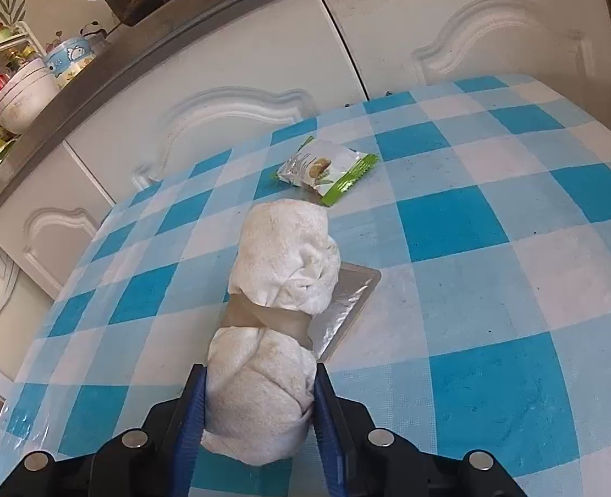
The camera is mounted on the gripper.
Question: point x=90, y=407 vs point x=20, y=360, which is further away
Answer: That's point x=20, y=360.

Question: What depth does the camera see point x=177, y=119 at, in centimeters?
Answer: About 39.9 cm from the camera.

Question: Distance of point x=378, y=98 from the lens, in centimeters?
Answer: 36.6 cm from the camera.

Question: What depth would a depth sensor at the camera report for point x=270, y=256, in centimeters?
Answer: 11.9 cm from the camera.

